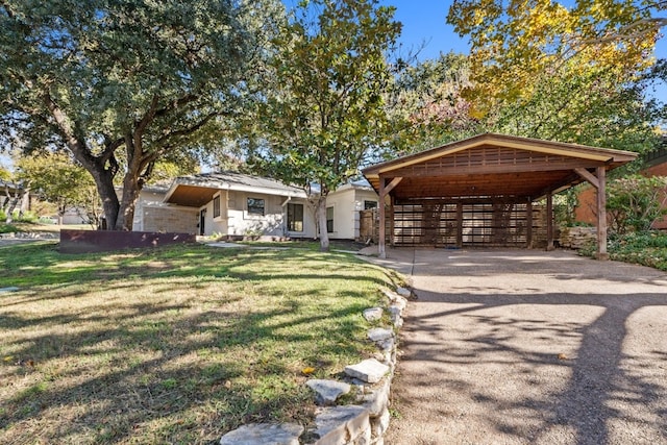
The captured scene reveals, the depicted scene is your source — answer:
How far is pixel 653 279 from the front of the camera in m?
5.44

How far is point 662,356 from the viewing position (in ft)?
9.37

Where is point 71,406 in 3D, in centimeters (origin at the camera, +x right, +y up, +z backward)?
(-137, -97, -181)

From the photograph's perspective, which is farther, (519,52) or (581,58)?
(581,58)

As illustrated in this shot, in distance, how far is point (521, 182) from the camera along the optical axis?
10.6m

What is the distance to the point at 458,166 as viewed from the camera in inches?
336

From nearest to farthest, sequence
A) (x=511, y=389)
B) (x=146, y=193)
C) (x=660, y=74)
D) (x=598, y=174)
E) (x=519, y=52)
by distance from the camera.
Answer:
1. (x=511, y=389)
2. (x=598, y=174)
3. (x=519, y=52)
4. (x=660, y=74)
5. (x=146, y=193)

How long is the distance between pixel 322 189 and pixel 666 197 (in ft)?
34.2

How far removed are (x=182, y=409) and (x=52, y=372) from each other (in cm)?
106

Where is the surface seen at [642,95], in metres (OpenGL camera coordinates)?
(11.00, 4.53, -12.32)

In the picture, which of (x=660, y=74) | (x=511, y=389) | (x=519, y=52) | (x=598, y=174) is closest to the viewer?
(x=511, y=389)

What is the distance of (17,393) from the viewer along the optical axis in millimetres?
1957

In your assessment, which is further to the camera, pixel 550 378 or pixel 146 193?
pixel 146 193

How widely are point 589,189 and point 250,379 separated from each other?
1609 centimetres

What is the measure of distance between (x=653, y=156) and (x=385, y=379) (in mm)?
17448

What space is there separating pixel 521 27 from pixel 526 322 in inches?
328

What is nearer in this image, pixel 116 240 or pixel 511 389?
pixel 511 389

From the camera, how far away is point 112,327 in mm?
2961

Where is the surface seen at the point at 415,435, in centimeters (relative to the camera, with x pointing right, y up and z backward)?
(50, -131, -212)

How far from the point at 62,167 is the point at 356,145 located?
710 inches

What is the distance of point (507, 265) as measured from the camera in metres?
7.30

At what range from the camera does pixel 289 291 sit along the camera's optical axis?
421cm

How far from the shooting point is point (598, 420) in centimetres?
214
